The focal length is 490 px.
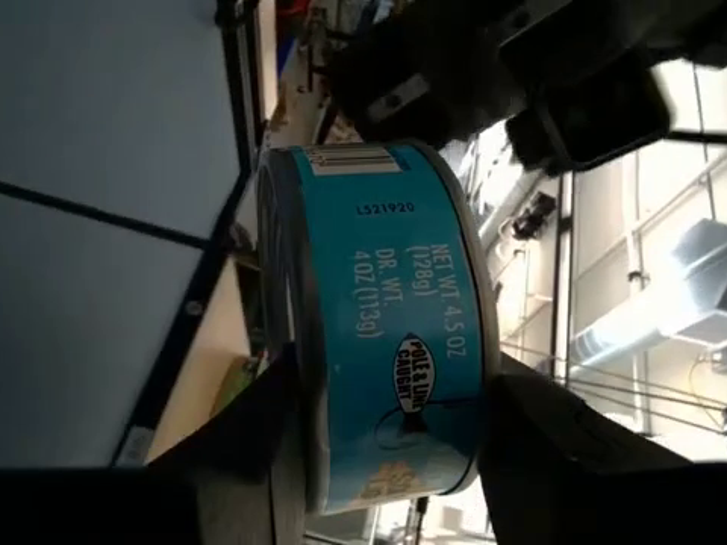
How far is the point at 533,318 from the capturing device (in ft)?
12.270

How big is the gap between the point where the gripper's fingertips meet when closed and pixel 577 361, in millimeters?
3044

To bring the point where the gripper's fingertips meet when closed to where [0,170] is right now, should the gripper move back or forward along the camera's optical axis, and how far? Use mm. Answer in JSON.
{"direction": "forward", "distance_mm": 151}

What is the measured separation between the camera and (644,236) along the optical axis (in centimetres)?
315.4

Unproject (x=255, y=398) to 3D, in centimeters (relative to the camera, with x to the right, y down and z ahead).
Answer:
(-1.6, 1.9, 7.4)

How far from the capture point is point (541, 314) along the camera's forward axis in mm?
3651

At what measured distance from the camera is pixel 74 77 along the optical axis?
30.3 centimetres

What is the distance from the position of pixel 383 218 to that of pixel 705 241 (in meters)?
2.450

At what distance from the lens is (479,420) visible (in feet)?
0.283

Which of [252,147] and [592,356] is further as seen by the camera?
[592,356]

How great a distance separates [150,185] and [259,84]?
288 mm

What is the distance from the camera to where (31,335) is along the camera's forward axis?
327 mm

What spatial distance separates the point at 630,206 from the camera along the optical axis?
3327 millimetres

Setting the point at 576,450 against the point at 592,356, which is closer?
the point at 576,450

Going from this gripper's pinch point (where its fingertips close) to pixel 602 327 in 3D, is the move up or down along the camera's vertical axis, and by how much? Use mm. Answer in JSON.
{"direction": "down", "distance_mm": 269}

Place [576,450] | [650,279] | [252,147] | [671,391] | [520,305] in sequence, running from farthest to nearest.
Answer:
[520,305], [650,279], [671,391], [252,147], [576,450]

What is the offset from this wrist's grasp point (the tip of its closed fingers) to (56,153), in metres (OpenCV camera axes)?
(-0.202, -0.096, 0.196)

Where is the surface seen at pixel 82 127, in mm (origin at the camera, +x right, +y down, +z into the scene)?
(-193, -99, 325)

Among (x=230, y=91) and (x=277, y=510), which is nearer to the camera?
(x=277, y=510)

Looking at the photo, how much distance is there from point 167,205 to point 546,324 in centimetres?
343.0

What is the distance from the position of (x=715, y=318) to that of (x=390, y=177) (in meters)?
2.360

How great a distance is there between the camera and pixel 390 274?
7.6 cm

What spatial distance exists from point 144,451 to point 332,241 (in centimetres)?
16.1

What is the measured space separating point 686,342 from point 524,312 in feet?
4.377

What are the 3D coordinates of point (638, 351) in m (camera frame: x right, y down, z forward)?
(1.384, 0.401, 2.562)

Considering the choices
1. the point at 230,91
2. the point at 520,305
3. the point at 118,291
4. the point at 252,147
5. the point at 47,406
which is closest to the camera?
the point at 47,406

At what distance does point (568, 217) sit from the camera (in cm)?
381.7
